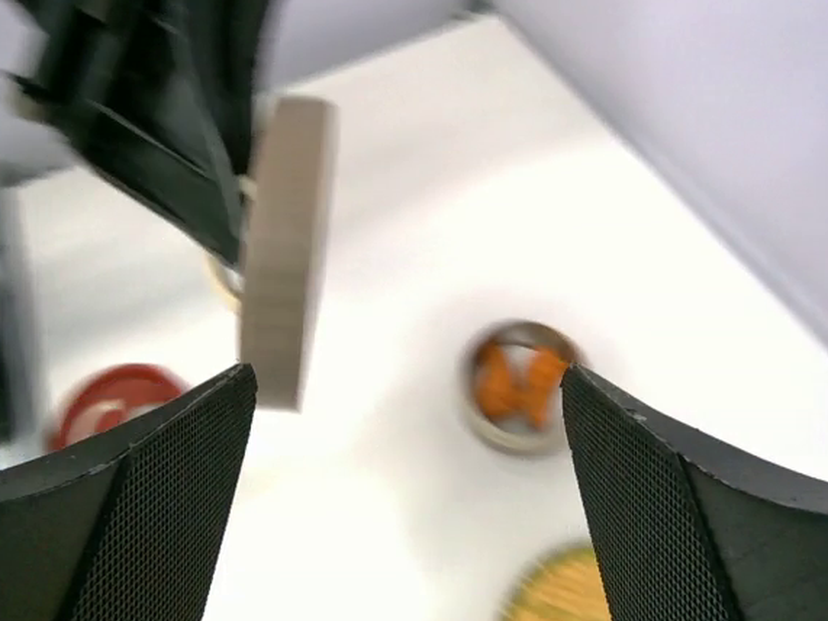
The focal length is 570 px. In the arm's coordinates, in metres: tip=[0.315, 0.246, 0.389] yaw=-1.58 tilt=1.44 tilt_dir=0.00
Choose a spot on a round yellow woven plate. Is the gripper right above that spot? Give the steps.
Round yellow woven plate: pixel (559, 598)
Where the gripper would land: (433, 567)
Offset right in the image ≈ 0.096 m
Offset up in the image ≈ -0.025 m
Image right, in the arm's axes = (cos(yaw), sin(yaw)) = (cos(-1.58), sin(-1.58)) = (-0.009, -1.000)
Image up, in the arm's axes = (-sin(yaw), cos(yaw)) = (1.000, -0.009)
Move = offset right * image right + offset up * image up = 0.096 * (-0.009, -1.000) + (-0.025) * (1.000, -0.009) = (-0.026, -0.096) m
Goal = tip + move = (0.315, 0.246) + (-0.026, -0.096) = (0.289, 0.150) m
Distance to move = sqrt((-0.026)^2 + (-0.096)^2) = 0.099 m
Lined up (within 0.02 m)? 0.099 >= 0.02, so no
